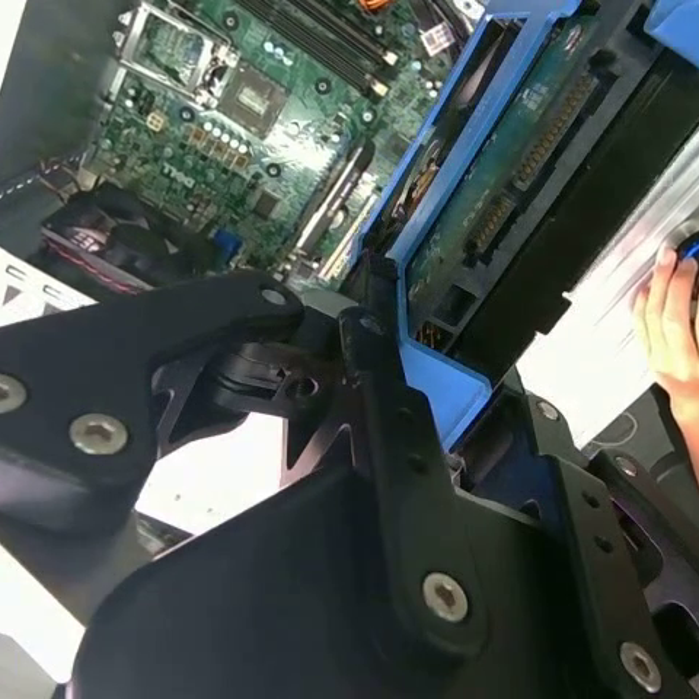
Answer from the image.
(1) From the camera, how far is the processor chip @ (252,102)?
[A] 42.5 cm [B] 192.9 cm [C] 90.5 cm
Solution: A
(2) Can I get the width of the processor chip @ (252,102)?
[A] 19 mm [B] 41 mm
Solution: B
